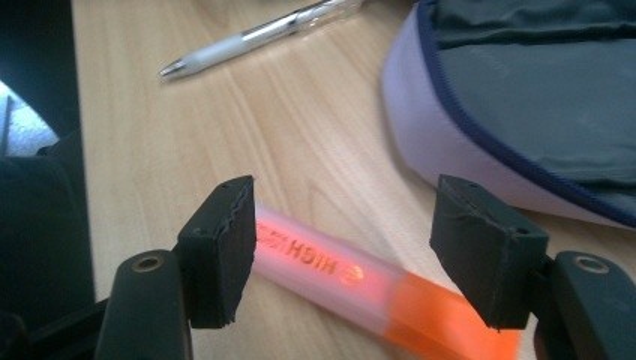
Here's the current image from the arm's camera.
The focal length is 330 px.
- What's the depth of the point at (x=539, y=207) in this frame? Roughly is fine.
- 120 millimeters
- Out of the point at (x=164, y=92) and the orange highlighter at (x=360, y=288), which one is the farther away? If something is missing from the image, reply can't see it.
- the point at (x=164, y=92)
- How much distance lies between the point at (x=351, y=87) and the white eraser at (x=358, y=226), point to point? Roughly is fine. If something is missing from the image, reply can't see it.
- can't see it
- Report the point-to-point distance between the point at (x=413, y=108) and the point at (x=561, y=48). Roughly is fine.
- 110 millimeters
